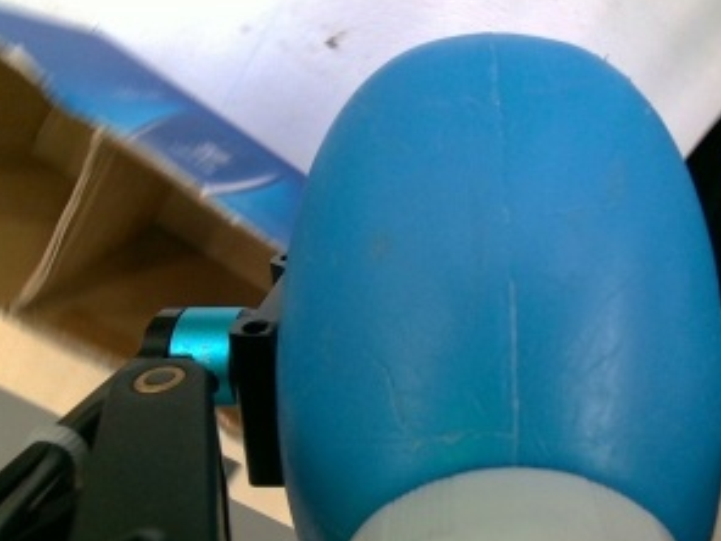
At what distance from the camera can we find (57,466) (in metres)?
0.075

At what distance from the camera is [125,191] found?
0.318m

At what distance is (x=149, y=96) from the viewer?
0.307m

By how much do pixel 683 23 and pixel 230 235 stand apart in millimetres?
357

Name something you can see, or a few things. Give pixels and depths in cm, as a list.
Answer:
- blue bottle (495, 259): 6.7 cm

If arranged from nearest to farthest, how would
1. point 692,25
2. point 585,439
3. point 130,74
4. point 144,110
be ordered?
point 585,439
point 144,110
point 130,74
point 692,25

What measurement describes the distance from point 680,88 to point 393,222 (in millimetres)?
384

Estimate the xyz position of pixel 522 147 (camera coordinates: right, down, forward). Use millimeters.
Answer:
(22, -17, 71)

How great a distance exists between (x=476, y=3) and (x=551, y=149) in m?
0.324

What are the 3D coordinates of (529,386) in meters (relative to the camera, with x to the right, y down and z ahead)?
(0.021, 0.014, 0.062)

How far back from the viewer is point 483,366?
2.50 inches

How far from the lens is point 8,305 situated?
10.74 inches

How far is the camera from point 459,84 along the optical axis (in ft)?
0.255

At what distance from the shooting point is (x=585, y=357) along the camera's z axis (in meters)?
0.062

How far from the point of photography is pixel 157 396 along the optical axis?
75 millimetres

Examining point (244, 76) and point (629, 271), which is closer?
point (629, 271)

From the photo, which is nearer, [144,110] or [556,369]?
[556,369]

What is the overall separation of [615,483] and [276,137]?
0.355 meters
